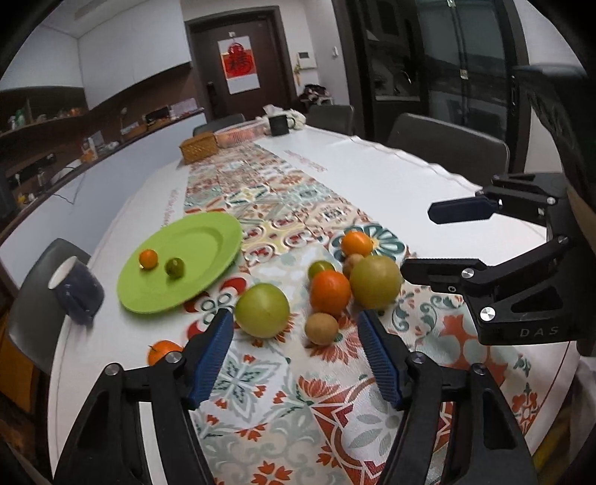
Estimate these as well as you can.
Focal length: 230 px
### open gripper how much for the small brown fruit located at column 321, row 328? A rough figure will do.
3 centimetres.

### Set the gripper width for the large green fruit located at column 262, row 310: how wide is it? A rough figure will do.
5 centimetres.

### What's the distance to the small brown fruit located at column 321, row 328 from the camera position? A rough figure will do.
18 centimetres.

